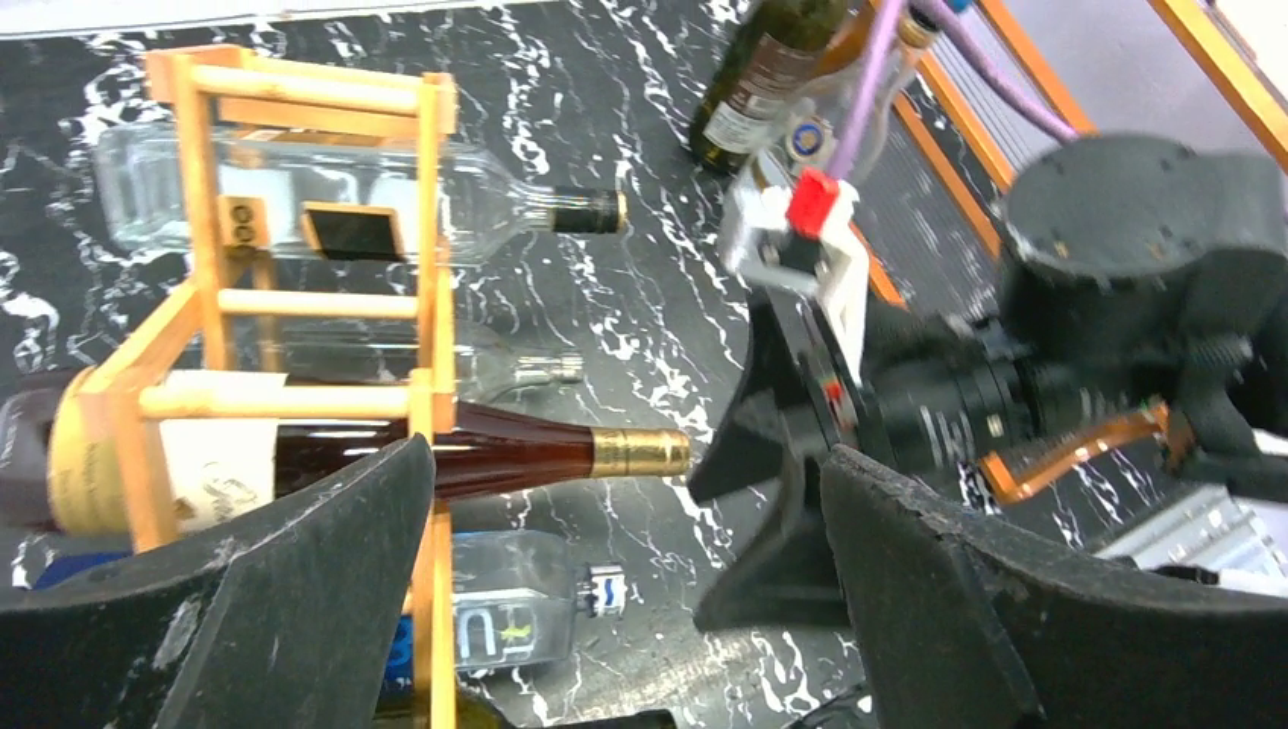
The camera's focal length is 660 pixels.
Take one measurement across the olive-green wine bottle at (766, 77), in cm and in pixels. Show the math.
Physical span ≈ 6.3 cm
Endpoints: (727, 52), (789, 92)
Span in the image = √((789 − 727)² + (92 − 52)²) = 74 px
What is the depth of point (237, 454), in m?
0.28
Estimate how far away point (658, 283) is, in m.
0.59
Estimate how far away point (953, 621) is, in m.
0.09
